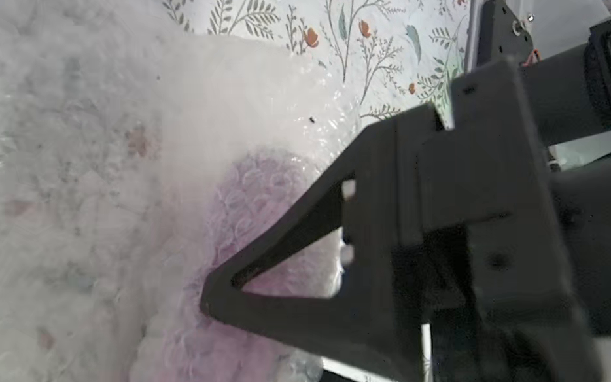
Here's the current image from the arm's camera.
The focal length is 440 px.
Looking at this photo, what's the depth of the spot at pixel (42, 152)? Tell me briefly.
Looks like 14.9 cm.

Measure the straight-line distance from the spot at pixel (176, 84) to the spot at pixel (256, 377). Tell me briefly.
12.4 cm or so.

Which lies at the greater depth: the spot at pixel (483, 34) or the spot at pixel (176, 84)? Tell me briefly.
The spot at pixel (483, 34).

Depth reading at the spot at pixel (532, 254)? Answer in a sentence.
That's 9.9 cm.

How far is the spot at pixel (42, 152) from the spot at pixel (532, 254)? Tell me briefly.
Roughly 15.0 cm.

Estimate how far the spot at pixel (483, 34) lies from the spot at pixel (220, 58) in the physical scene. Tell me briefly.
Roughly 28.5 cm.

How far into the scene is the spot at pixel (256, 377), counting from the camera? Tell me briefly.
Around 14.8 cm.

